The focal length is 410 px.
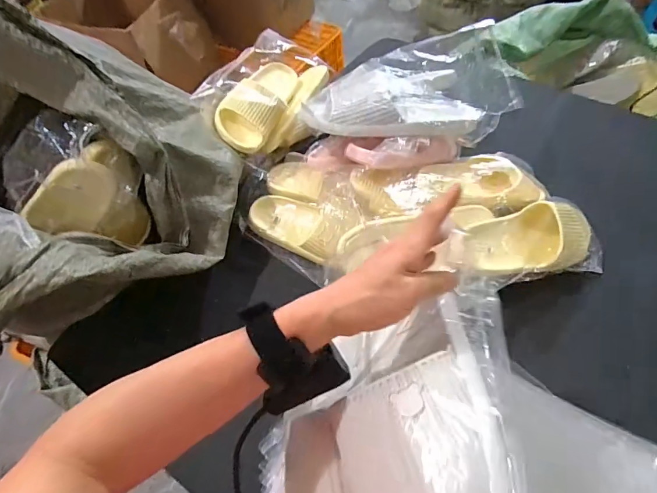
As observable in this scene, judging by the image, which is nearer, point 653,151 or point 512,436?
point 512,436

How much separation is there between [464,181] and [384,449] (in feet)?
1.565

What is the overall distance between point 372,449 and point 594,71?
146.6cm

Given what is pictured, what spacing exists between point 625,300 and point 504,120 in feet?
1.210

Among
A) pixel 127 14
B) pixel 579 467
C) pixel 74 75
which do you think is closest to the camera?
pixel 579 467

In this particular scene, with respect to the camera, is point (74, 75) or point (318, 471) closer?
point (318, 471)

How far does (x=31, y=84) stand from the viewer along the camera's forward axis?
51.0cm

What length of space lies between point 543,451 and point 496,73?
56.4 cm

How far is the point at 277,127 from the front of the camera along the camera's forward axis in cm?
72.4

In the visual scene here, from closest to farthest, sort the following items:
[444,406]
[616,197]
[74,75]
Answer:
[444,406], [74,75], [616,197]

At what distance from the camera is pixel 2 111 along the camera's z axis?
1.974ft

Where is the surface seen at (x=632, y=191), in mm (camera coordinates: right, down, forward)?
(532, -96, 712)

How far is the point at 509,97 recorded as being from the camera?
662 millimetres

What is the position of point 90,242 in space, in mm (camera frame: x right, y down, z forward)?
(-294, -5, 502)

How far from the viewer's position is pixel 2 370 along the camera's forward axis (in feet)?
4.681

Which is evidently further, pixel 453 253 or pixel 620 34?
pixel 620 34

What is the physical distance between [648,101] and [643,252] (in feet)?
2.748

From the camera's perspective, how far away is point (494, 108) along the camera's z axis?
676mm

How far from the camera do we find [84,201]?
0.536 metres

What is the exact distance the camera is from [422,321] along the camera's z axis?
14.76 inches

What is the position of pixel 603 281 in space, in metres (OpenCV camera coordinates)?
(0.430, 0.054, 0.636)

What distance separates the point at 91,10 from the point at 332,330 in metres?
1.776

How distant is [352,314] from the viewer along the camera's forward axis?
277mm
